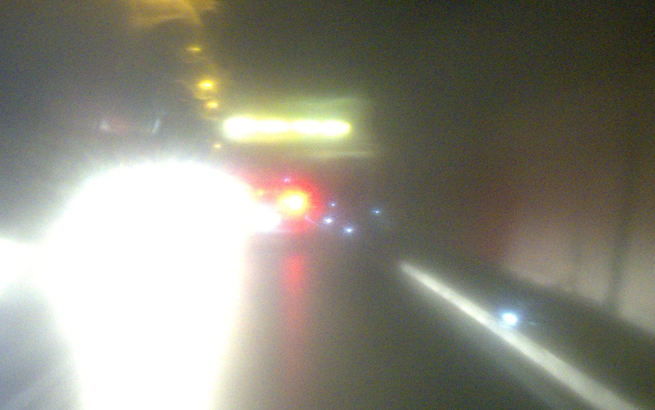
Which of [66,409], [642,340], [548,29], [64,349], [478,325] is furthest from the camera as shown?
[548,29]

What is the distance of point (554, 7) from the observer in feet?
55.1

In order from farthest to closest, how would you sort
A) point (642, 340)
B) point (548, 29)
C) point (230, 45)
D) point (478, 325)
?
point (230, 45)
point (548, 29)
point (478, 325)
point (642, 340)

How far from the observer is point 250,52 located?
251ft

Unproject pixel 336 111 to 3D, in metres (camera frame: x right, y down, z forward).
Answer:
(0.55, -5.45, 77.00)

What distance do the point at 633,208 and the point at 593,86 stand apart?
196 centimetres

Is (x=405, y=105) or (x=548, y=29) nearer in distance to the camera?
(x=548, y=29)

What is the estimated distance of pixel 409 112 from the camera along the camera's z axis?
76.8 metres

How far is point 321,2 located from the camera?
76210mm

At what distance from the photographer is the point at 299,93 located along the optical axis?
76.8 meters

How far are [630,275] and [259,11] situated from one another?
212 feet

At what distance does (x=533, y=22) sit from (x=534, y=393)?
33.5ft

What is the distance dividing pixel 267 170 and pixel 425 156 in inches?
368

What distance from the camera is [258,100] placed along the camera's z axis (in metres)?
76.7

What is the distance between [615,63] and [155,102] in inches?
2501

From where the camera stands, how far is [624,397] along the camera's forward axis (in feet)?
27.5

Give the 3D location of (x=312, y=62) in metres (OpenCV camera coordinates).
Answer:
(-0.90, -8.28, 76.66)

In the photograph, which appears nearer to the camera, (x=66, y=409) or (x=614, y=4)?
(x=66, y=409)

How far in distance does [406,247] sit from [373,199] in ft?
11.3

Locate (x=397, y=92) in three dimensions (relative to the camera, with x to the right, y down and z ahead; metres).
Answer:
(4.13, -6.55, 76.96)

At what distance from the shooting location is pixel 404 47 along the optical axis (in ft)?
251

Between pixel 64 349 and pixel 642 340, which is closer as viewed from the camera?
pixel 64 349

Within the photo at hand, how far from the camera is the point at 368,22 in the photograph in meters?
76.3
